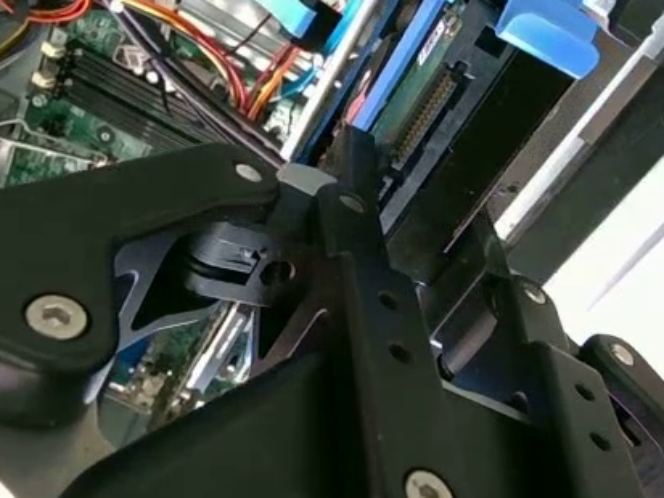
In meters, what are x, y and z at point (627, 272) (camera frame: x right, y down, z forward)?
(0.196, 0.015, 0.415)

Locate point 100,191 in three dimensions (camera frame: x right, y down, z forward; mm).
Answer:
(-32, -8, 89)

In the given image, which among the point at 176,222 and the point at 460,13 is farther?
the point at 460,13

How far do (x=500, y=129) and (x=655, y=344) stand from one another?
0.383 m

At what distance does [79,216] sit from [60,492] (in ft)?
0.115

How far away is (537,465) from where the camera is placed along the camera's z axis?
8.5 centimetres

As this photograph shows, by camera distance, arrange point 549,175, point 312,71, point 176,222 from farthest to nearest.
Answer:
point 312,71 → point 549,175 → point 176,222

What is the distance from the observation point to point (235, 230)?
105mm

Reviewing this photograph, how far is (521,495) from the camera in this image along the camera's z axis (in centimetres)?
7.9

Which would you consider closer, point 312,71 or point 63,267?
point 63,267

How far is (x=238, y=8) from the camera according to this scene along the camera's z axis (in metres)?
0.358

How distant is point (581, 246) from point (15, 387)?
19.2 cm

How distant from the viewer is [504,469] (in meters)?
0.081

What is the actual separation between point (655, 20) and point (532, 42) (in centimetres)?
9.3

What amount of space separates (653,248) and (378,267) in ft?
1.197

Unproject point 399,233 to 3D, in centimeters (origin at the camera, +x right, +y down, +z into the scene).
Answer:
(1.5, -0.3, 13.7)

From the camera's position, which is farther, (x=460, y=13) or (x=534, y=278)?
(x=534, y=278)

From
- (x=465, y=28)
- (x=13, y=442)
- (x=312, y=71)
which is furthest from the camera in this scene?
(x=312, y=71)

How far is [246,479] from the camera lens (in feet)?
0.214

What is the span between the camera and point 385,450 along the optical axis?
2.63 inches

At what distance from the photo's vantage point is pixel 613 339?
0.119m

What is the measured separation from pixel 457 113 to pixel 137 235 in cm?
7.0

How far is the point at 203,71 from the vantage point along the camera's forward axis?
34.3cm
